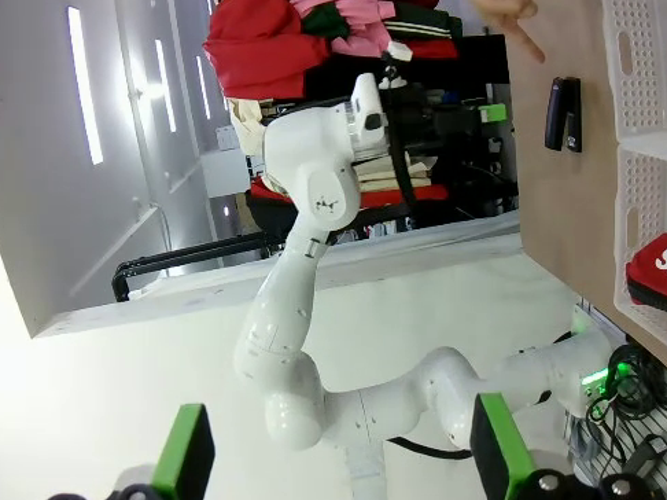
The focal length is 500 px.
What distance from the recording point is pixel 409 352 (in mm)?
2092

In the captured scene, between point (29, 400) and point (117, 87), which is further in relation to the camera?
point (117, 87)

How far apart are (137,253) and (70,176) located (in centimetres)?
97.8

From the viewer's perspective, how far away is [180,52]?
5.275 meters

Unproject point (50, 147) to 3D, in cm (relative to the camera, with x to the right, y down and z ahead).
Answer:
(-152.2, -55.9, 235.0)

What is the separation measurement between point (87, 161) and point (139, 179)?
0.992m

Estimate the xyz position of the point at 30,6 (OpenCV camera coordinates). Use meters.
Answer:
(-1.644, -1.340, 2.134)

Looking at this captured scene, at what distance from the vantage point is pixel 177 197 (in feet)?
15.339

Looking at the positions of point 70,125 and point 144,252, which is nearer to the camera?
point 70,125

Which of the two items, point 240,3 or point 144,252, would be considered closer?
point 240,3

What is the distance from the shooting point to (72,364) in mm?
1925

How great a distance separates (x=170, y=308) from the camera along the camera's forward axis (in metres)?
1.970

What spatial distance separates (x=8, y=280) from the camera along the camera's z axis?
1.800 m

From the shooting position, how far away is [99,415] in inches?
79.26

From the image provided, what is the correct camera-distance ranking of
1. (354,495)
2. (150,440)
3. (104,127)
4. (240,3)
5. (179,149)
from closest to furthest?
(240,3), (150,440), (354,495), (104,127), (179,149)

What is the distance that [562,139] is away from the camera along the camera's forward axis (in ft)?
2.309

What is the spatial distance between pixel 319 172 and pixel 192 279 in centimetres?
181.0

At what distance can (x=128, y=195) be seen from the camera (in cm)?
350.7

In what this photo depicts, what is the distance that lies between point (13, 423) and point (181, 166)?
3.507 m

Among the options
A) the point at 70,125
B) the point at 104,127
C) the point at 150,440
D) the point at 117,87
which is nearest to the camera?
the point at 150,440

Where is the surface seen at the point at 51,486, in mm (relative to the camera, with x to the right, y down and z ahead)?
(-1498, 1240, 2132)

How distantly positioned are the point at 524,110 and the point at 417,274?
1176 millimetres

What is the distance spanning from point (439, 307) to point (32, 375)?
1845mm
